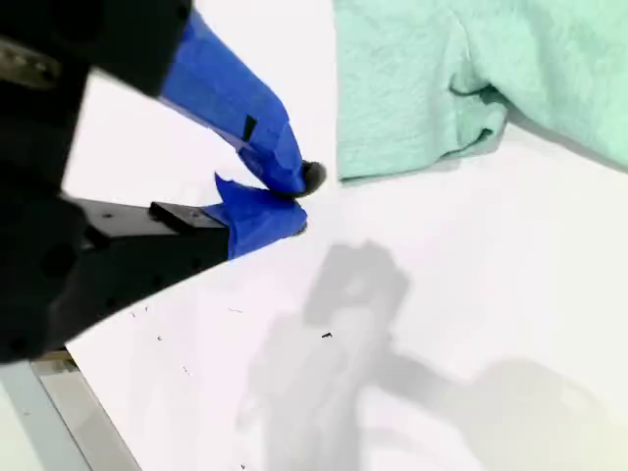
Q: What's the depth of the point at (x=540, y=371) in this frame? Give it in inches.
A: 5.0 in.
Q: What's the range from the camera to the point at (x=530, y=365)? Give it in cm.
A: 12.9 cm.
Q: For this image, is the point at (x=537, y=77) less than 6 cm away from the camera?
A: No.
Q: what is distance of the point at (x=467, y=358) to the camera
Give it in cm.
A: 14.0 cm.
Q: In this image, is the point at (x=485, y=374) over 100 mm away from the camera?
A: Yes.
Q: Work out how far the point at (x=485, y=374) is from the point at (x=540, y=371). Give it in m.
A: 0.018 m.
